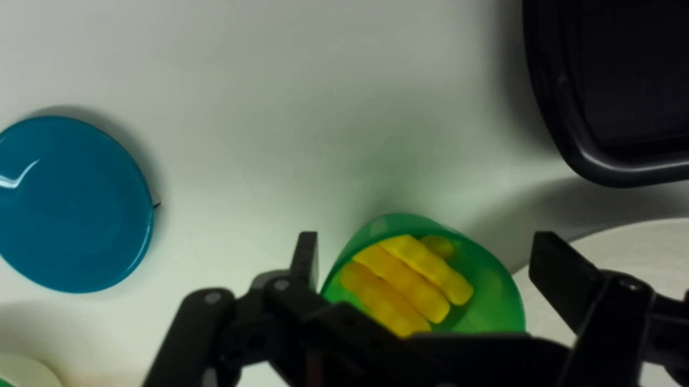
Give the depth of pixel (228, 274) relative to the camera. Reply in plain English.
The camera sees pixel (228, 274) at a depth of 8.9 inches.
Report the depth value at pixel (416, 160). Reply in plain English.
Pixel (416, 160) is at a depth of 8.3 inches.
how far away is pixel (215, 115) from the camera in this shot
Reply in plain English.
The photo places pixel (215, 115) at a depth of 8.2 inches.
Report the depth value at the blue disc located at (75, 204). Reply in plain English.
The photo places the blue disc located at (75, 204) at a depth of 8.5 inches.
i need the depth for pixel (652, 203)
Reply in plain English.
The range from the camera to pixel (652, 203) is 8.3 inches.
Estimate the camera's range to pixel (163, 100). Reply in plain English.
The camera is separated from pixel (163, 100) by 8.2 inches.
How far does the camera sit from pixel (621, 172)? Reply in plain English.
The distance between the lens and pixel (621, 172) is 7.1 inches.
